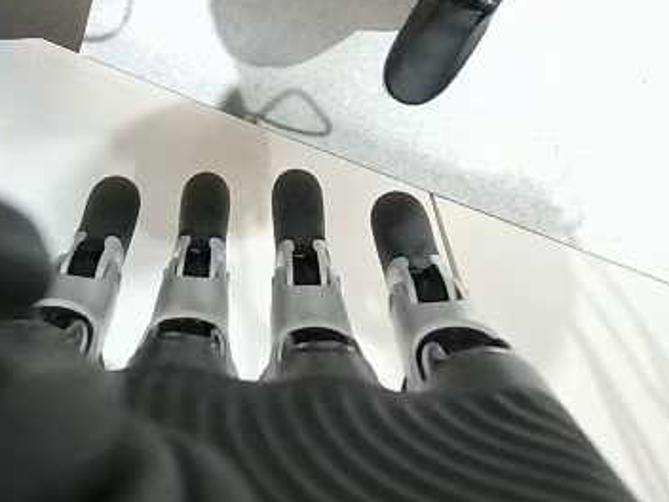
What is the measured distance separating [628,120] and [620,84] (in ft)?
0.109

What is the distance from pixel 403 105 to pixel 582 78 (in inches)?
5.70

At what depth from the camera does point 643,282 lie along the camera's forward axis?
0.617 m

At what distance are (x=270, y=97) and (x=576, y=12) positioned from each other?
0.881 feet

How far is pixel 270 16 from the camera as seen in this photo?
1.813 ft

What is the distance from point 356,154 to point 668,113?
0.837 ft

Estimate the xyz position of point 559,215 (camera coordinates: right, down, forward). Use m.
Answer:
(0.203, -0.038, 0.623)

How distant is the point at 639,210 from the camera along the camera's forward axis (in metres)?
0.613

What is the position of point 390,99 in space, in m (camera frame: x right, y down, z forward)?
(0.053, -0.146, 0.586)

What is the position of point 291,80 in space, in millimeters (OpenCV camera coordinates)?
(-40, -168, 582)

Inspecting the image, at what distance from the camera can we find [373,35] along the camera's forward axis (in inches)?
21.94

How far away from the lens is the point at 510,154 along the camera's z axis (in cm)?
60.2

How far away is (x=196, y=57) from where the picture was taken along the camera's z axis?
576 millimetres

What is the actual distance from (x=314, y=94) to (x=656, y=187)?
12.06 inches

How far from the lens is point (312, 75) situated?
0.578m

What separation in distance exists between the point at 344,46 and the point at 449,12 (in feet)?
0.333

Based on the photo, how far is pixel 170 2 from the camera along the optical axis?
0.550 meters

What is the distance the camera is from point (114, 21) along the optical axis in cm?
56.2
